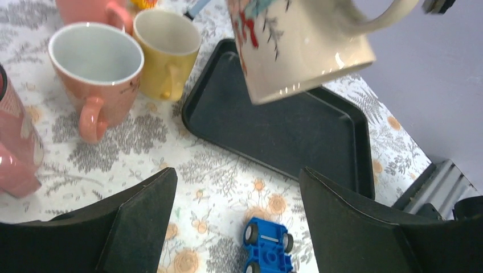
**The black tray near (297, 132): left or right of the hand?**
right

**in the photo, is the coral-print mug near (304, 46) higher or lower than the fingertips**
higher

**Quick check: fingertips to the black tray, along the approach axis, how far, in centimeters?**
21.3

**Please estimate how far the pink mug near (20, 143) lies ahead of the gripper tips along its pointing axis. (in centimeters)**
4.9

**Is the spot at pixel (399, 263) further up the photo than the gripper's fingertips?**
no

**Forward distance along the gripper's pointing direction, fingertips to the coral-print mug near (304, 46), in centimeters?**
4.7

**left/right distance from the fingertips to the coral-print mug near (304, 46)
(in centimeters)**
3.7 right

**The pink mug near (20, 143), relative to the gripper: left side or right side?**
left

